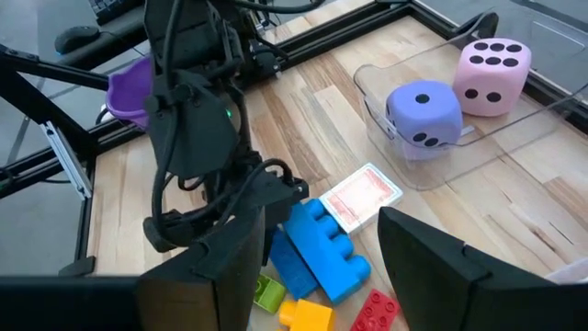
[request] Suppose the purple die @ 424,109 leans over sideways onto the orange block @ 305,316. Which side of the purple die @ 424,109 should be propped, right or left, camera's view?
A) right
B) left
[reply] B
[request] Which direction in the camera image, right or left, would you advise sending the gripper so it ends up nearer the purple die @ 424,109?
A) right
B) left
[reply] A
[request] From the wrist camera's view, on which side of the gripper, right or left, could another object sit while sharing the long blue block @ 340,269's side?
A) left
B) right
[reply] B
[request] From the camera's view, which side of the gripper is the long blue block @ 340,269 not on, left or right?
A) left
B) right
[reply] A
